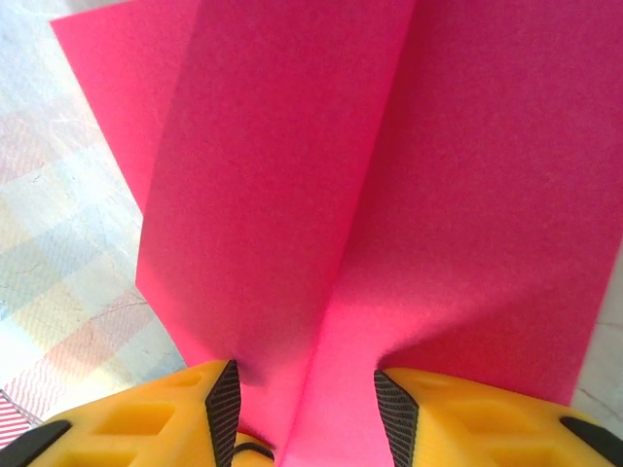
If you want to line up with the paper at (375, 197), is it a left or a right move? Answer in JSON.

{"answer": "right"}

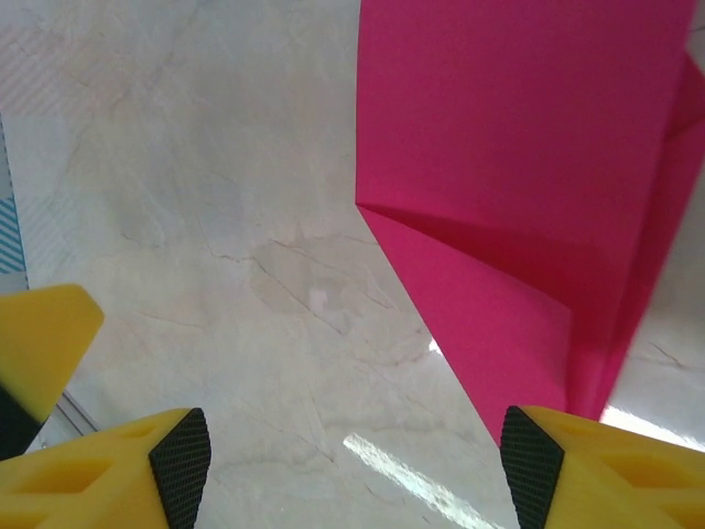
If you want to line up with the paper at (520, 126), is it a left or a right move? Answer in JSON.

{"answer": "right"}

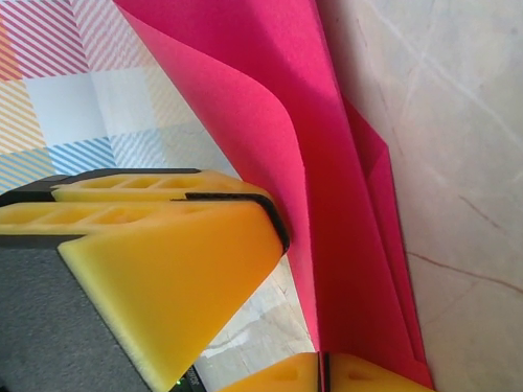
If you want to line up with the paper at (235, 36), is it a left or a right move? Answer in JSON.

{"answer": "left"}

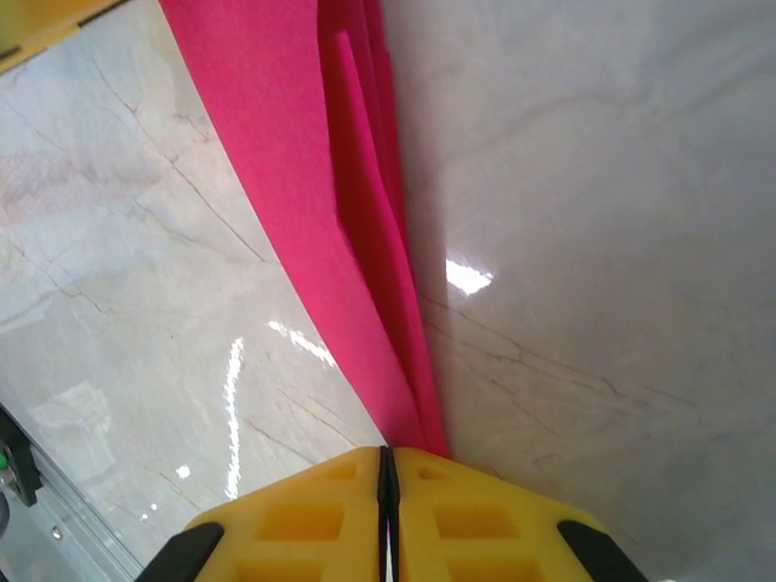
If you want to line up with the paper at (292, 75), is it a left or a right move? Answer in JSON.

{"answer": "left"}

